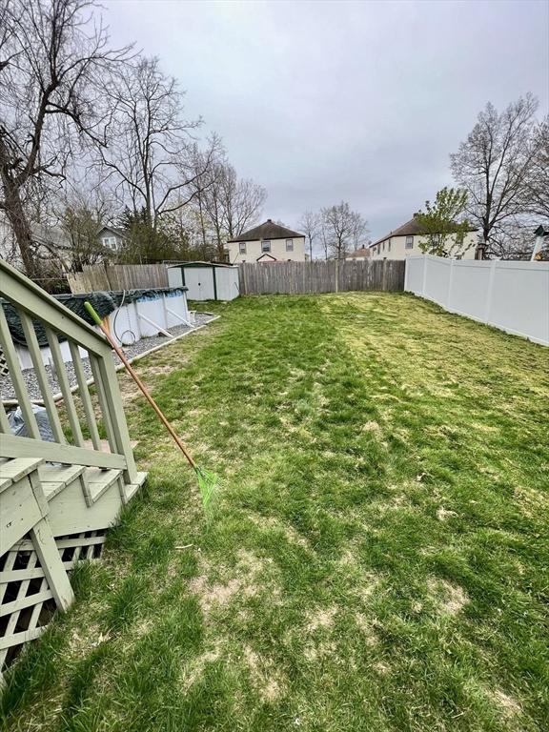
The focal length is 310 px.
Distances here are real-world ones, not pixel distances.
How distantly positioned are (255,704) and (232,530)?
2.96 feet

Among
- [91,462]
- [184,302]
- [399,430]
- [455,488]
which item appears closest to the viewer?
[91,462]

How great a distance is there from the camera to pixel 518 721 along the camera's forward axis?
1.15m

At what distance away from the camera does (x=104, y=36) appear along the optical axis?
32.2 feet

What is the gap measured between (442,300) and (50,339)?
1107cm

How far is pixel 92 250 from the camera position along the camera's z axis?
13531mm

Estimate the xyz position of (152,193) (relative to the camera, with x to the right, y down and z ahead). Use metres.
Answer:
(-7.60, -10.76, 19.08)

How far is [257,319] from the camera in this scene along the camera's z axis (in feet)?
29.8

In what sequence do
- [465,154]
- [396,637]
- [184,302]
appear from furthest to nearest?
[465,154], [184,302], [396,637]

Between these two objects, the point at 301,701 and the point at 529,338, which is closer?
the point at 301,701

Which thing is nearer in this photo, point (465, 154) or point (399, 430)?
point (399, 430)

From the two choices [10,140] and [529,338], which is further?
[10,140]

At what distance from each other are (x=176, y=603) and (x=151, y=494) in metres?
0.94

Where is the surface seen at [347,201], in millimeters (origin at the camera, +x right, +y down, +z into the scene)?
(9793, -22082, 40969)

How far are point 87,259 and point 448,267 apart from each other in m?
14.2

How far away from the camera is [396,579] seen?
5.56 ft

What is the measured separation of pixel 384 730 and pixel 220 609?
810 mm

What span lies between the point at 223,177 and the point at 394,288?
2026cm

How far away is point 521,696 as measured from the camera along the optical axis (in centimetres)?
122

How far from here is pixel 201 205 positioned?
25172 mm

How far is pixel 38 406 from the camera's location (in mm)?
3713

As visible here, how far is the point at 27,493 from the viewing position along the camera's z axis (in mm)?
1243

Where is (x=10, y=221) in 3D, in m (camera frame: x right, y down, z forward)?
(-7.40, -4.04, 8.54)
